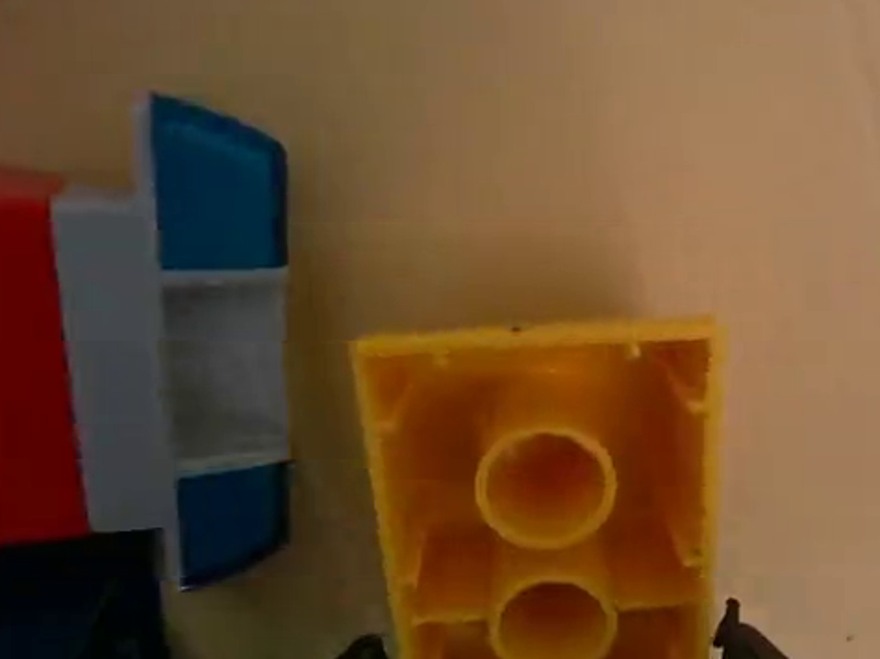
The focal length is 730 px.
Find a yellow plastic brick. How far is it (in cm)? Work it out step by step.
Position in the image: (554, 578)
Edges: (388, 582), (710, 582)
Size in pixels = 710 - 388 = 322 px
Actual size ≈ 3.4 cm
Distance from the camera = focal length * actual size / size in pixels = 730 * 3.4 / 322 = 7.7 cm
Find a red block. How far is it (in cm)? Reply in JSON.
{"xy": [10, 371], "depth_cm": 6.5}
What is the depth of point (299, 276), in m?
0.086
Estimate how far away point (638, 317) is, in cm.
8.9
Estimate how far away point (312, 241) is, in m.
0.084
